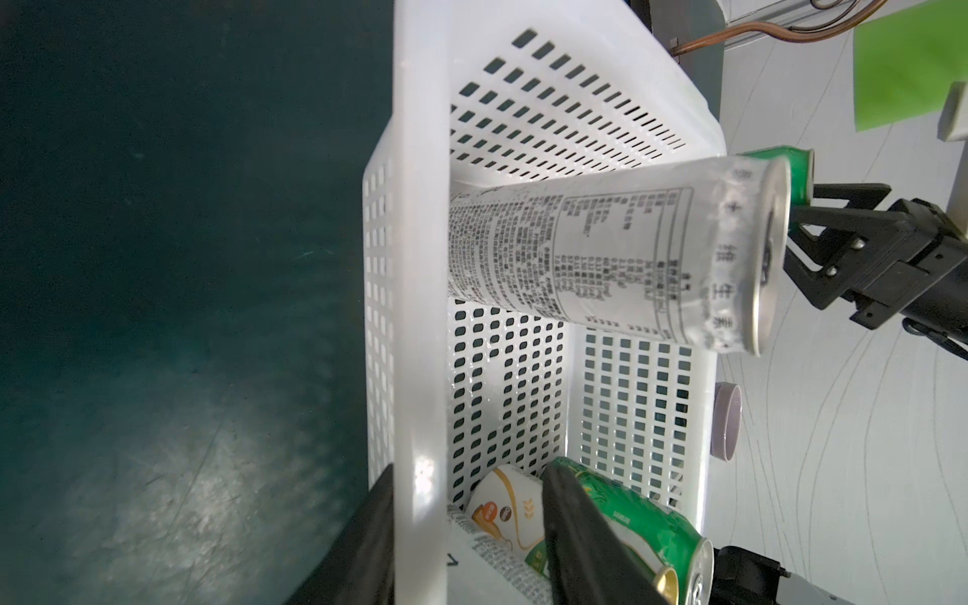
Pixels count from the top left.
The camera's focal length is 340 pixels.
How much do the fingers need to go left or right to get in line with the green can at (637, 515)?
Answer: right 9.7 centimeters
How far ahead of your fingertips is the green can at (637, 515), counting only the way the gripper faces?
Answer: 6.6 centimeters
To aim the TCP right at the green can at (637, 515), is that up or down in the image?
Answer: down
